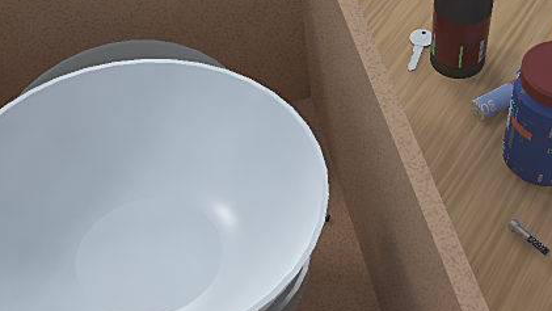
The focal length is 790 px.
**Question:** What's the camera depth reading for the key at pixel column 418, row 43 in cm? Answer in a sentence.
**Answer:** The key at pixel column 418, row 43 is at a depth of 71.6cm.

**Question:** How much more distant than the surface at column 272, row 213 is the surface at column 365, row 252 in cm? Answer in a sentence.
**Answer:** Behind the surface at column 272, row 213, at a greater camera distance, sits the surface at column 365, row 252, by 14.0cm.

**Question:** Seen from the camera, which is farther off, the bowl at pixel column 131, row 211 or the bottle at pixel column 462, row 17? Answer in a sentence.
**Answer:** Between the bowl at pixel column 131, row 211 and the bottle at pixel column 462, row 17, the greater distance from the camera belongs to the bottle.

**Question:** Which is the far one, the surface at column 315, row 276 or the surface at column 172, row 61? Answer in a sentence.
**Answer:** Checking the surface at column 315, row 276 against the surface at column 172, row 61, the farther from the camera turns out to be the surface at column 315, row 276.

**Question:** What distance is the bolt at pixel column 527, row 236 from the camera at in cm? Answer in a sentence.
**Answer:** Relative to the camera, the bolt at pixel column 527, row 236 sits at a depth of 58.1cm.

